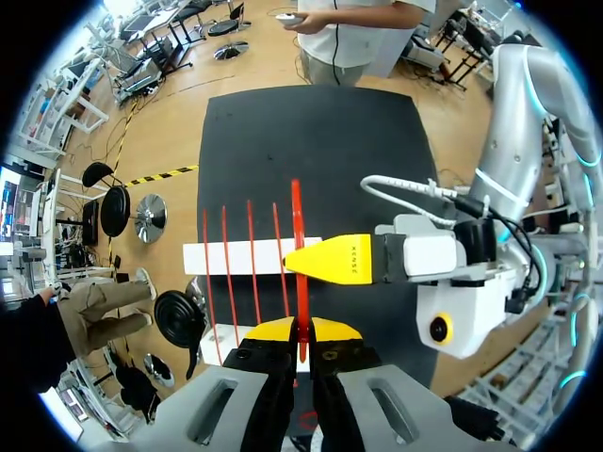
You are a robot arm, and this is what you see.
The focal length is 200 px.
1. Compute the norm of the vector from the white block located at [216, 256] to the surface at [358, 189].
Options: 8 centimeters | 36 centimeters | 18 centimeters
36 centimeters
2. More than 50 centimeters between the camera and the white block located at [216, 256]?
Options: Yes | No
No
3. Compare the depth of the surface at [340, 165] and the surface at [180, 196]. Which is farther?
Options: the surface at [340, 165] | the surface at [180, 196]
the surface at [180, 196]
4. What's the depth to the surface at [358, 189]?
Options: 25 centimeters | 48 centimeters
48 centimeters
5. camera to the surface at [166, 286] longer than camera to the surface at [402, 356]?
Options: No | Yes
Yes
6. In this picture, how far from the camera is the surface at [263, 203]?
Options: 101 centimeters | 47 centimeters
47 centimeters
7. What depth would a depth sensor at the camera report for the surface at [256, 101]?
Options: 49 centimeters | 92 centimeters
49 centimeters
